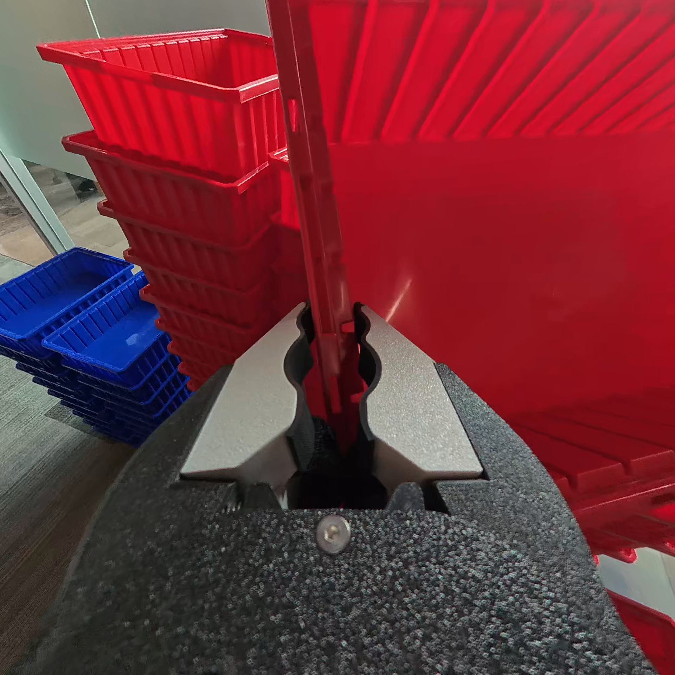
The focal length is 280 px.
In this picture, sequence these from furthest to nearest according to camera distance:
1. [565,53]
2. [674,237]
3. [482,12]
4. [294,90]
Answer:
[674,237] → [565,53] → [482,12] → [294,90]

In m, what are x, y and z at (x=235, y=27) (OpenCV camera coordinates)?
(-0.323, -0.984, 0.900)

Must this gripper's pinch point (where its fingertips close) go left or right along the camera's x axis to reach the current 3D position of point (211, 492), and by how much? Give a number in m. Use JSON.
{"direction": "left", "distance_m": 0.027}

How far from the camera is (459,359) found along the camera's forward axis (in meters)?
0.23

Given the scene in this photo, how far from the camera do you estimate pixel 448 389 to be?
86 mm

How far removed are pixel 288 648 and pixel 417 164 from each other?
274mm

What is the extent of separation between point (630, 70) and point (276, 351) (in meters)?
0.31

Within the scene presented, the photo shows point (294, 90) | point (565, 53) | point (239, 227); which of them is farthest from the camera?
point (239, 227)

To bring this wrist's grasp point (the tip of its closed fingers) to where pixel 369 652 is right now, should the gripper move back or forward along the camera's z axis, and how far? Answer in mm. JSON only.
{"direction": "back", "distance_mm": 115}

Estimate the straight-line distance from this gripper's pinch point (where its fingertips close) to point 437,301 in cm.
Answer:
10.8

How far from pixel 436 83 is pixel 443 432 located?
23.1cm

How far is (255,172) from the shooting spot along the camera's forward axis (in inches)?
15.55

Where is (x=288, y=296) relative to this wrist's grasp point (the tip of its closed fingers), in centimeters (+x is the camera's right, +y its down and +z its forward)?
(-10.1, -6.9, 42.9)

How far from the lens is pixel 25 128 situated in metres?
1.39

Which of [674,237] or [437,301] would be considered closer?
[437,301]

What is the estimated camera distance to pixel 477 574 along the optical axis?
45 mm

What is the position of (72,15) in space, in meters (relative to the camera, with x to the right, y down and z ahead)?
(-0.919, -1.119, 0.984)

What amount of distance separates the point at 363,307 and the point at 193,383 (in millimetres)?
867

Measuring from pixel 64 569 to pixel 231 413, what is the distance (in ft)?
5.95

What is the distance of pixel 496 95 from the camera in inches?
7.82

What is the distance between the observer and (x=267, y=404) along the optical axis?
0.263 feet

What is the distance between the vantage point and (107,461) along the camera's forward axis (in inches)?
57.17

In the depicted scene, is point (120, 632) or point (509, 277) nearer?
point (120, 632)

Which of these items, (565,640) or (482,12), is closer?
(565,640)

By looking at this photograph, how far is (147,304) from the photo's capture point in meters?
1.09

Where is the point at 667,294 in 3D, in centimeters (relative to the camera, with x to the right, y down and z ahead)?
(29.5, -3.8, 25.4)

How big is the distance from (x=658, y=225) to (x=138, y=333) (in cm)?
122.8
